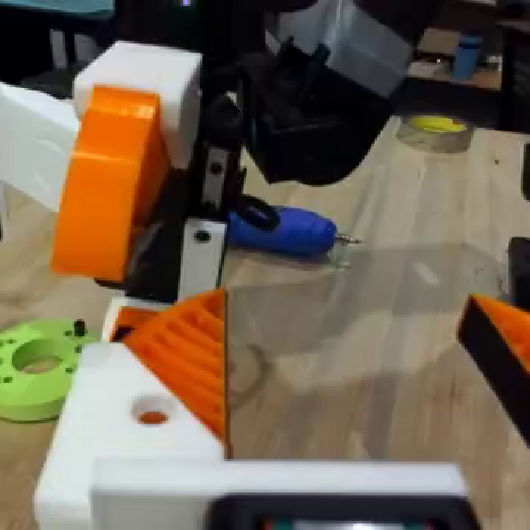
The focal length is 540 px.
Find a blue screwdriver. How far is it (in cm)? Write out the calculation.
Location: (306, 236)
Opposite edges: (291, 255), (298, 208)
Apparent size = √((298 − 291)² + (255 − 208)²) = 48 px
Real size ≈ 4.5 cm
Distance = focal length × real size / apparent size = 540 × 4.5 / 48 = 50.6 cm
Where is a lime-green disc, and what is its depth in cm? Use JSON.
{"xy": [25, 361], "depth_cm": 39.0}
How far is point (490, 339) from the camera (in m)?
0.177
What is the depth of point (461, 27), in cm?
185.4
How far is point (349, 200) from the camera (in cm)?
64.3
